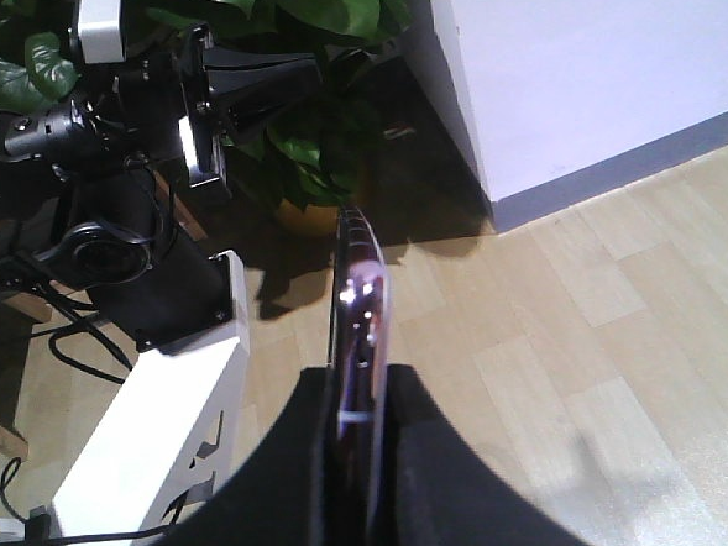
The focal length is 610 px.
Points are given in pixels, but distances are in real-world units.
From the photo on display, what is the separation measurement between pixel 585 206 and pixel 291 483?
1.50 meters

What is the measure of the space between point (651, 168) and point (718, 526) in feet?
2.60

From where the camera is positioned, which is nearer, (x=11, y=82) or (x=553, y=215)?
(x=11, y=82)

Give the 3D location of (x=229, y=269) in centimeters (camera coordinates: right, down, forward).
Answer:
(-12.5, -0.3, 56.4)

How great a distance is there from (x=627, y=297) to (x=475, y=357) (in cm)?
33.9

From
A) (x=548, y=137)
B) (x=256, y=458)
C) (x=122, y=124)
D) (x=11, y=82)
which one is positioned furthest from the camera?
(x=548, y=137)

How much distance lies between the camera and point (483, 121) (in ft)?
4.05

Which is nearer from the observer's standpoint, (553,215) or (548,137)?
(548,137)

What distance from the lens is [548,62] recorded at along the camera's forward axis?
45.65 inches

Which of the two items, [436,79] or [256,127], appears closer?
[256,127]

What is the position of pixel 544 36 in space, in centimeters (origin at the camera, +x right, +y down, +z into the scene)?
(32.8, -43.1, 111.3)

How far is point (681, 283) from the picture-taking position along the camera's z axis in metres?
1.28

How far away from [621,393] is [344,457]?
1218 millimetres

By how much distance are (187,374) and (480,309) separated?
972mm

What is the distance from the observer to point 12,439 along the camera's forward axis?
4.915 feet

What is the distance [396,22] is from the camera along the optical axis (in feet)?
3.51

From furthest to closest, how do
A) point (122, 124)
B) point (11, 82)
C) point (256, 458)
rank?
point (11, 82)
point (122, 124)
point (256, 458)

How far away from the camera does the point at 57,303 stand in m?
0.45

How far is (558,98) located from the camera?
4.029ft

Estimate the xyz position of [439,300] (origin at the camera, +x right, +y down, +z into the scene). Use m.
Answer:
(0.176, 0.065, 1.432)

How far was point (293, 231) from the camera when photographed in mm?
1647

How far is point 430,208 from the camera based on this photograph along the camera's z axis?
161.3 centimetres

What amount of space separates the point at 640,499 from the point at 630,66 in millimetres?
809
